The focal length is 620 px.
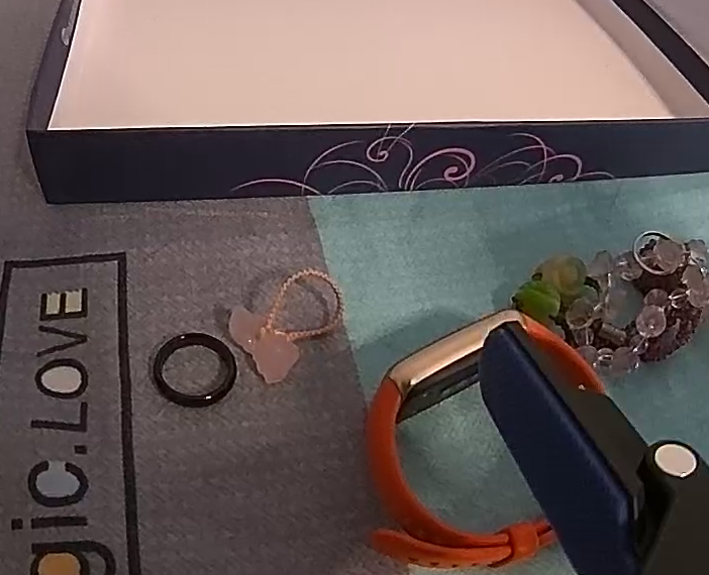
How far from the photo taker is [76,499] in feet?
0.447

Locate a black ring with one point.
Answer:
[190,369]

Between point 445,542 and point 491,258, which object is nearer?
point 445,542

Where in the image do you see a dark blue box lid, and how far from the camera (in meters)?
(384, 173), 0.208 meters

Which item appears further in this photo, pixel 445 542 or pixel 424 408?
pixel 424 408

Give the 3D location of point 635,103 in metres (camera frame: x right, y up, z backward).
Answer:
(0.144, 0.083, -0.279)

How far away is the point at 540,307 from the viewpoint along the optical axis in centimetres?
18.6

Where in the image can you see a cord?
[283, 331]

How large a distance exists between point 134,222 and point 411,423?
0.354ft

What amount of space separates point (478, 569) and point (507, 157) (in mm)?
138

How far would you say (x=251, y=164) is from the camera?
193 mm

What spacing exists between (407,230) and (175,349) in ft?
0.284

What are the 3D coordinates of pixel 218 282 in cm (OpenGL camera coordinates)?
(-4.1, 0.1, -18.5)

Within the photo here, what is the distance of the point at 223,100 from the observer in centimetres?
23.4

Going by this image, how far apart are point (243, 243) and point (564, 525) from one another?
0.451 feet

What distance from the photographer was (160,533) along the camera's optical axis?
137mm

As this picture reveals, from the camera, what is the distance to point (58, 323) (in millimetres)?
166

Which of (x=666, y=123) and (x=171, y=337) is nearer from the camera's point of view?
(x=171, y=337)

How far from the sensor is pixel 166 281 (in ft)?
0.596

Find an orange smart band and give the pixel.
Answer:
(436, 476)

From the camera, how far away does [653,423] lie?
175 millimetres
